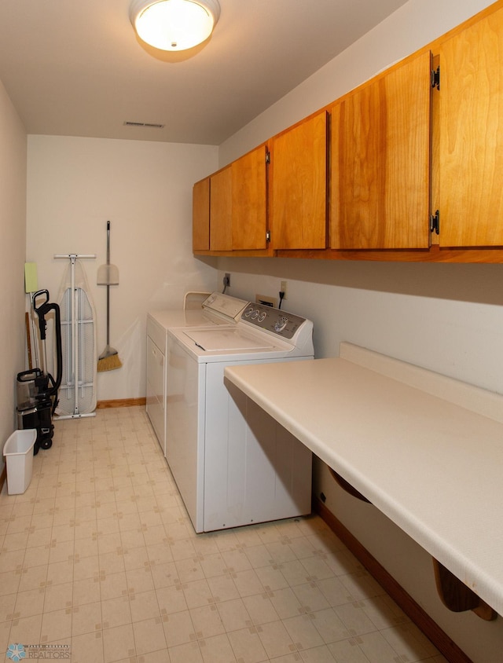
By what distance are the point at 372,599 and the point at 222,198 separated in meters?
2.43

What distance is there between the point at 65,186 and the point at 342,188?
120 inches

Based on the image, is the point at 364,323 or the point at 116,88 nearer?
the point at 364,323

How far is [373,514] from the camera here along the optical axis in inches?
87.0

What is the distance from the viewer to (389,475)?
1.16 m

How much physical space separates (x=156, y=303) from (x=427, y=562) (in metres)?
3.25

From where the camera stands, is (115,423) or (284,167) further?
(115,423)

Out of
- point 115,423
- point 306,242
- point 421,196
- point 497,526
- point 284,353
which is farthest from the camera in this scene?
point 115,423

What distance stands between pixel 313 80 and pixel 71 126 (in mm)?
2057

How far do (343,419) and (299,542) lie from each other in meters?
1.19

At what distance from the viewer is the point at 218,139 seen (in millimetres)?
4207

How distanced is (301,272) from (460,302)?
132 cm

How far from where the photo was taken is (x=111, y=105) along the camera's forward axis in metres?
3.24

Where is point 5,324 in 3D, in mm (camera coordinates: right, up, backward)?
(-1563, 47, -3113)

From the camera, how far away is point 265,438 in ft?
8.32

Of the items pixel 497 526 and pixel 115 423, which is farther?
pixel 115 423

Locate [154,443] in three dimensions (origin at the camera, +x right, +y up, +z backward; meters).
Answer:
(-0.72, -0.84, -3.66)

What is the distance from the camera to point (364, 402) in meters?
1.73

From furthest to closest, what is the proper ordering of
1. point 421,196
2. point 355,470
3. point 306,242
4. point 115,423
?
point 115,423 → point 306,242 → point 421,196 → point 355,470

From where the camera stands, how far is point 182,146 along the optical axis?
173 inches

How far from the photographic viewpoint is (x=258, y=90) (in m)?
2.93

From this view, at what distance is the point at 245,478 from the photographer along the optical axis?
2.52m

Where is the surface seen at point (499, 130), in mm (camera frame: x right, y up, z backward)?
(582, 473, -1151)
